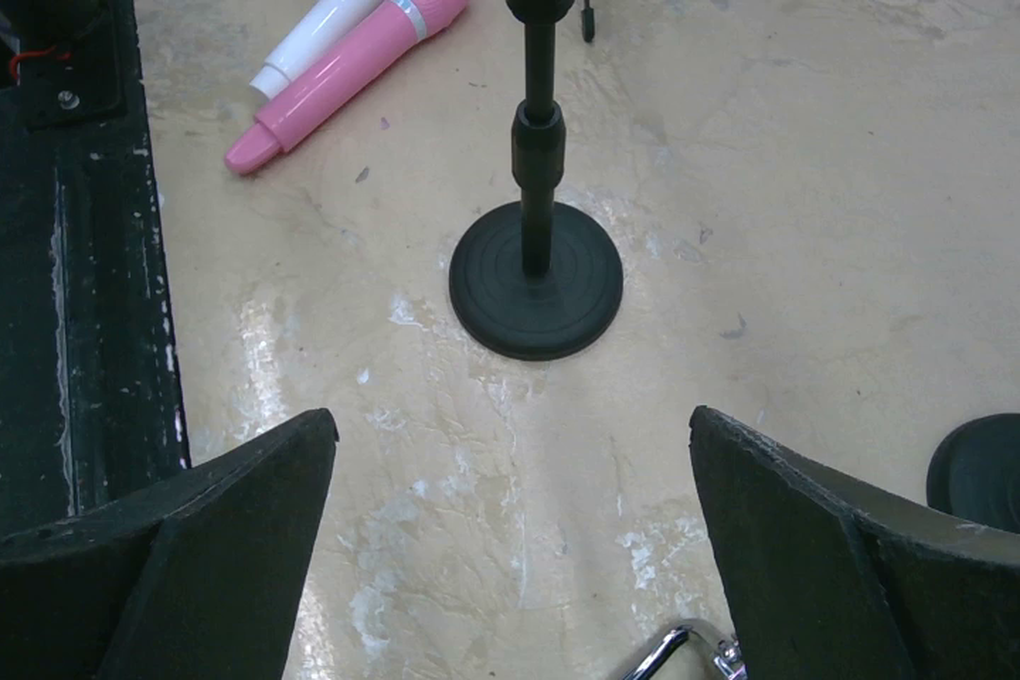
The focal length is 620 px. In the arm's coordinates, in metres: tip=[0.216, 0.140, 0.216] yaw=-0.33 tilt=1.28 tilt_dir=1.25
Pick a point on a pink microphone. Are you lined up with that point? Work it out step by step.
Pink microphone: pixel (364, 60)
Where the gripper would land, going straight down: (516, 568)
Gap right in the picture ≈ -0.109 m
Gap up in the picture ≈ 0.336 m
Picture right, in the arm's axes = (cos(yaw), sin(yaw)) = (cos(-0.33), sin(-0.33)) = (0.946, -0.324)
Picture up, in the arm's axes = (-sin(yaw), cos(yaw)) = (0.324, 0.946)
Move = gap right * picture right + gap up * picture up = -0.109 * (0.946, -0.324) + 0.336 * (0.324, 0.946) = (0.006, 0.353) m
Target = tip + move = (0.216, 0.140) + (0.006, 0.353) = (0.222, 0.493) m
Distance to move = sqrt(0.006^2 + 0.353^2) = 0.353 m
Lined up (within 0.02 m)? 0.353 >= 0.02, so no
